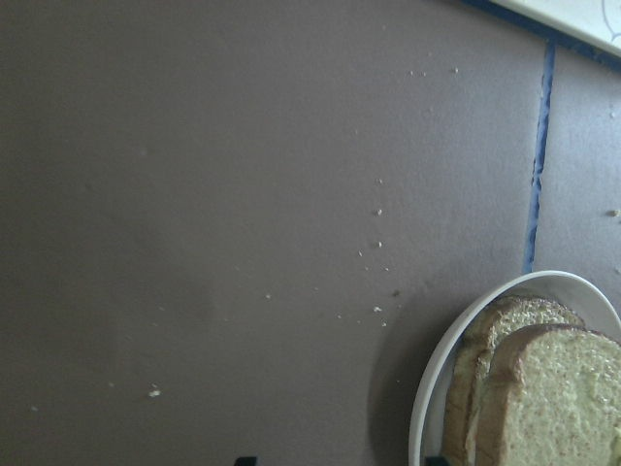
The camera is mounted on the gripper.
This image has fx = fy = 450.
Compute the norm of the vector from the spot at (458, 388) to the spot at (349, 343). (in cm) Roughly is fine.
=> 7 cm
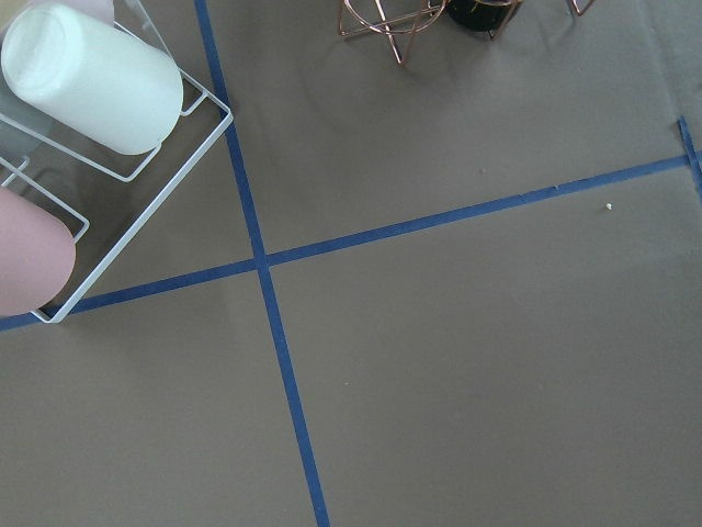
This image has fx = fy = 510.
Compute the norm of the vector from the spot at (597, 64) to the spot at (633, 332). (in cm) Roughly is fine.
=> 24 cm
